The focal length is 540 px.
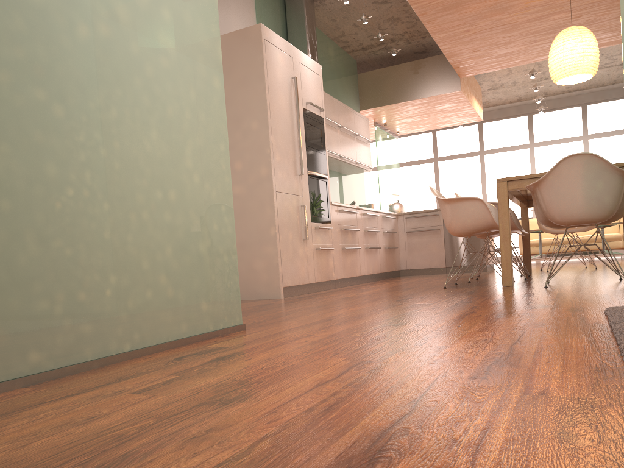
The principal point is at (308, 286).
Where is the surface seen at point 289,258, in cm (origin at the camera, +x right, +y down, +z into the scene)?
(-16, -25, 468)

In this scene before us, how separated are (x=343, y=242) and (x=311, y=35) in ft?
8.27

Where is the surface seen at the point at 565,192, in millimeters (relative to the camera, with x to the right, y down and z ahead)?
(1708, -623, 3563)

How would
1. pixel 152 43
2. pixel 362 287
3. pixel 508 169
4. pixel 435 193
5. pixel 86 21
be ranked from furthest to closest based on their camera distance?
1. pixel 508 169
2. pixel 362 287
3. pixel 435 193
4. pixel 152 43
5. pixel 86 21

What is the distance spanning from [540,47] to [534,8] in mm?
1234

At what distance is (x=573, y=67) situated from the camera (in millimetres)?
4691

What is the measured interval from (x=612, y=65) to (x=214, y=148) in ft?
32.3

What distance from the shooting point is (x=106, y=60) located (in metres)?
1.79

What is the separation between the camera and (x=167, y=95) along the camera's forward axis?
2049mm

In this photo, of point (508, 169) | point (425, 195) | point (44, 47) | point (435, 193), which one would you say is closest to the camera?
point (44, 47)

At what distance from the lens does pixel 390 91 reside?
8.24m

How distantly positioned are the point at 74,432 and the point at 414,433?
0.62m

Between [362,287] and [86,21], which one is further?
[362,287]

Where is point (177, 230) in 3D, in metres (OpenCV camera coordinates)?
(-0.50, -0.21, 2.07)

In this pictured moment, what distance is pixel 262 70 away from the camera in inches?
175

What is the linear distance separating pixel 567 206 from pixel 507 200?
49 cm

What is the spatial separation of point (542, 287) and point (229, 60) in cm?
311

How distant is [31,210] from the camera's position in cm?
151

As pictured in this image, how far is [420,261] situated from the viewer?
751cm

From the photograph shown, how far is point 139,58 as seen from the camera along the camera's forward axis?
1926 mm

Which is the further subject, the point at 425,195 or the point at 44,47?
the point at 425,195

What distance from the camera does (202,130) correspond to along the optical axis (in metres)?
2.23
